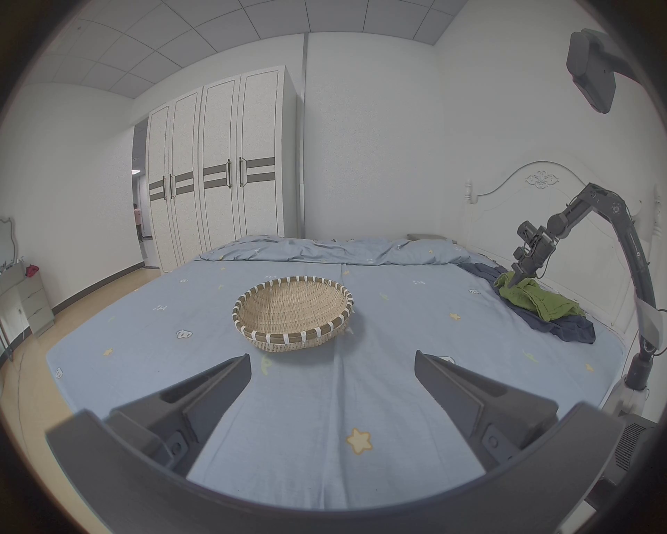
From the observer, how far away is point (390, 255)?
35.94 inches

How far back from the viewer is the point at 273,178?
127.6 cm

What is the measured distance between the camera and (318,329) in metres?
0.297

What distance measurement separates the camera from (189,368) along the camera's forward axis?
10.43 inches

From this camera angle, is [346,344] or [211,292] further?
[211,292]

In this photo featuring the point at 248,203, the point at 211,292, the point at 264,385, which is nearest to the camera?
the point at 264,385

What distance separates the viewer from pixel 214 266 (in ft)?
2.792

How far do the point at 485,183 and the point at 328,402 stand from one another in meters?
1.614

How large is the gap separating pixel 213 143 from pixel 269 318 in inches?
63.48

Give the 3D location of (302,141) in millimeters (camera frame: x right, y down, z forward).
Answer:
(-319, -1282, 1590)

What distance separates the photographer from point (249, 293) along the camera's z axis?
433mm

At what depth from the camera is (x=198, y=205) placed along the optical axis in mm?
1327

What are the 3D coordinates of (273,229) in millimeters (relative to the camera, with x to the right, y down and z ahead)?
(-491, -314, 1414)

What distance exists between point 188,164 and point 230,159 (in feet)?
1.522

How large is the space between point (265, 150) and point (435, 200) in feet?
5.826

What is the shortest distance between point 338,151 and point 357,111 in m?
0.484

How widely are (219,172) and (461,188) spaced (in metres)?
2.122

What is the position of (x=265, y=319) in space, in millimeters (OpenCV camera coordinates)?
(-175, 134, 441)

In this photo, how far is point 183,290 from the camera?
57.4 cm

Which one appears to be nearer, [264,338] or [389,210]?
[264,338]

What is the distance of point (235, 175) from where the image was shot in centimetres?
125.5

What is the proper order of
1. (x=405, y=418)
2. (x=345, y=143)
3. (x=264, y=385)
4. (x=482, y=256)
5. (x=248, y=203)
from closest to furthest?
(x=405, y=418)
(x=264, y=385)
(x=482, y=256)
(x=248, y=203)
(x=345, y=143)

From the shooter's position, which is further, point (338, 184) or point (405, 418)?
point (338, 184)
